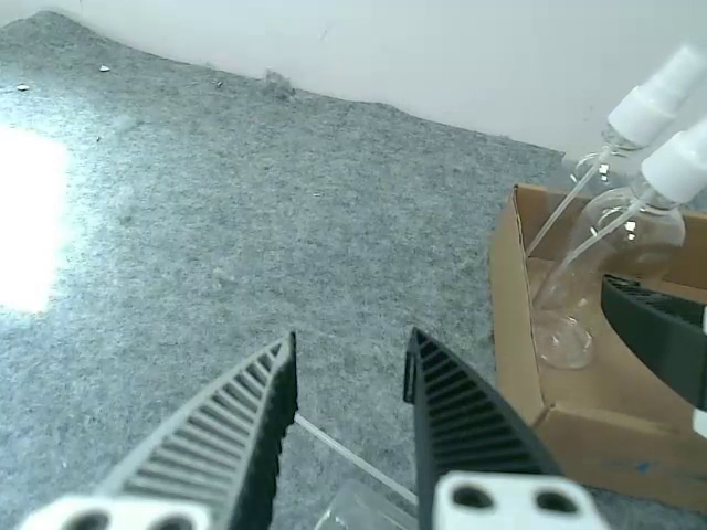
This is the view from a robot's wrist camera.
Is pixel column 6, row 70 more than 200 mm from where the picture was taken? yes
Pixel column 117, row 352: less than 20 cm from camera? no
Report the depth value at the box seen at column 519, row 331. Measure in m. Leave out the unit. 0.261
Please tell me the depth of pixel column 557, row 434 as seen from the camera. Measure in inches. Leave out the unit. 8.6
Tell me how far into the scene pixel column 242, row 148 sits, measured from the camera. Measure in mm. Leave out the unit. 404
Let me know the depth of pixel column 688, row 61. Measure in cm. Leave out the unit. 21.5
